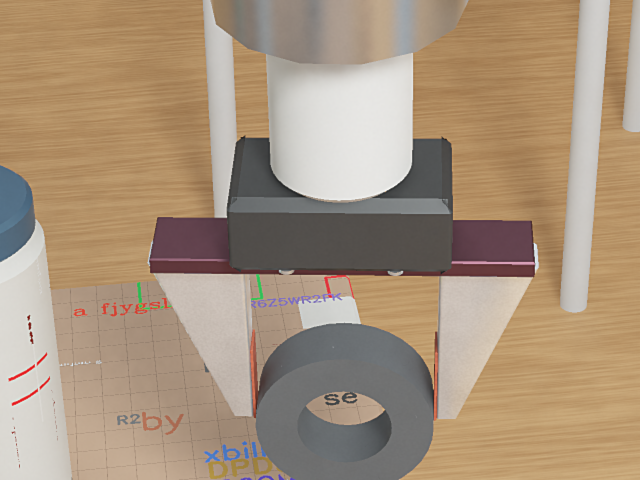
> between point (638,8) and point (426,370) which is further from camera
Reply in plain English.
It would be point (638,8).
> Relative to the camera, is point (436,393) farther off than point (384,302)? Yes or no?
no
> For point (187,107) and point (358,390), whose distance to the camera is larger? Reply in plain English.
Point (187,107) lies farther out.
